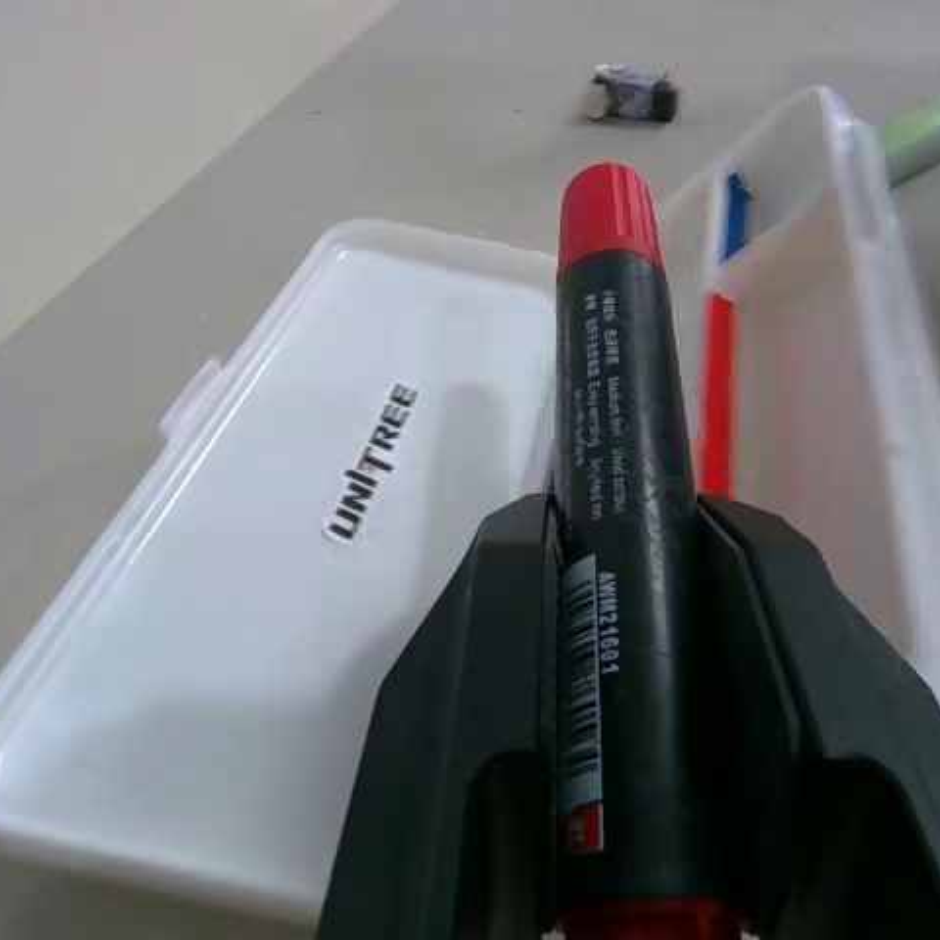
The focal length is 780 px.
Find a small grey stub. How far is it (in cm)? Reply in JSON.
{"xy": [635, 93], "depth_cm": 34.4}
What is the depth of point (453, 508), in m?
0.165
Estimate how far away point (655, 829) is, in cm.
6.5
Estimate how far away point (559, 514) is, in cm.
9.8
